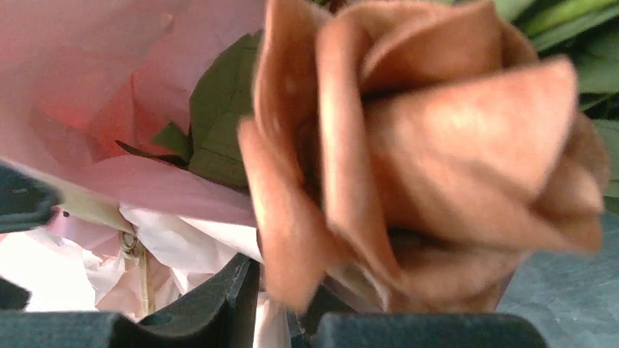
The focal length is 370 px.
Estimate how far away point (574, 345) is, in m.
0.107
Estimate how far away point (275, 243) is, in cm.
7.1
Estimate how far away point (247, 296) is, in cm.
10.2
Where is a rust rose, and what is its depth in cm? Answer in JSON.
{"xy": [422, 146], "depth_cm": 7.0}
